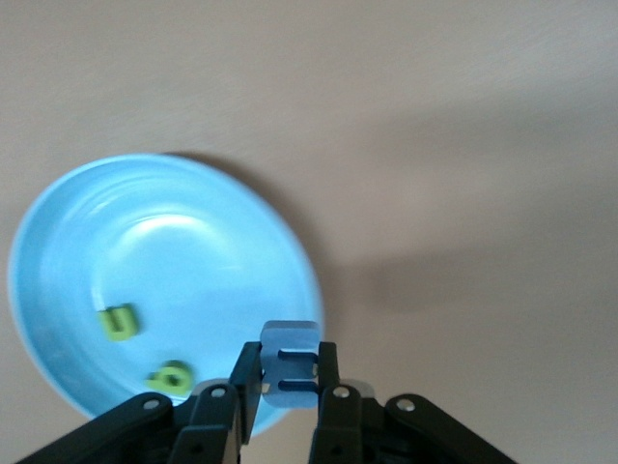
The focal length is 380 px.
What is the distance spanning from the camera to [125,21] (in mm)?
215

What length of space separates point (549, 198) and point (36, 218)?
306mm

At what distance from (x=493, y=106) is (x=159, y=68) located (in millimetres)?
193

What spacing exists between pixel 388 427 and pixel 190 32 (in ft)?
0.73

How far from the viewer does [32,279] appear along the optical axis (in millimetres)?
243

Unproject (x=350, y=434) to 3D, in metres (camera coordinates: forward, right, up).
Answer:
(0.091, 0.009, -0.048)

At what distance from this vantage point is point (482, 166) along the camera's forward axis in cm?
21.4

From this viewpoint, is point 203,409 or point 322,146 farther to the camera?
point 322,146

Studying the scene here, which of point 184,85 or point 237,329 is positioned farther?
point 237,329

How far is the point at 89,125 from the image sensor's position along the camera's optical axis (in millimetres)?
232

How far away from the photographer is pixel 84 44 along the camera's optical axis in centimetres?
22.0

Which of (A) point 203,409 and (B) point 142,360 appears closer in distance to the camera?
(A) point 203,409

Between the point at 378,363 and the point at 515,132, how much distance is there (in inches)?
6.55

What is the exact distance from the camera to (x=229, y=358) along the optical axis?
10.16 inches

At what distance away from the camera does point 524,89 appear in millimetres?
202

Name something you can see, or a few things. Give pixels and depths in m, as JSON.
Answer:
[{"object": "blue plate", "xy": [193, 260], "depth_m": 0.243}]

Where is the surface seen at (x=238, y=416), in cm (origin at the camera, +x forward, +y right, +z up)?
(11.6, -2.3, -5.6)

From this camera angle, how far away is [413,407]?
4.24 inches
